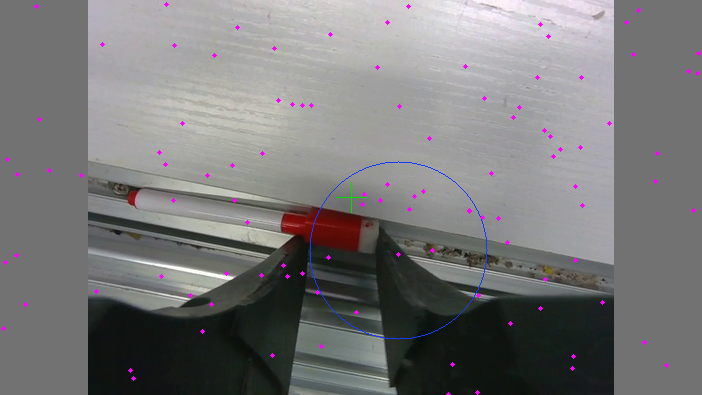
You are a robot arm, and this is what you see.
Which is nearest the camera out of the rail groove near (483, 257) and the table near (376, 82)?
table

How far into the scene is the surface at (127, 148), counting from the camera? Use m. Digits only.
0.122

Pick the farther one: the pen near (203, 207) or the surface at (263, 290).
pen near (203, 207)

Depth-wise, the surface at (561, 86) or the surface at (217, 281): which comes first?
surface at (561, 86)

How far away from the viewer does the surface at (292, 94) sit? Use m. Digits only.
0.109

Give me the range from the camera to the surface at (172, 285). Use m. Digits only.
0.151

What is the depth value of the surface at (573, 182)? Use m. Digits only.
0.114

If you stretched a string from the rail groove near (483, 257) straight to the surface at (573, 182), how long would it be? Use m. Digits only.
0.045

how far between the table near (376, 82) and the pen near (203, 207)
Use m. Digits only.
0.083

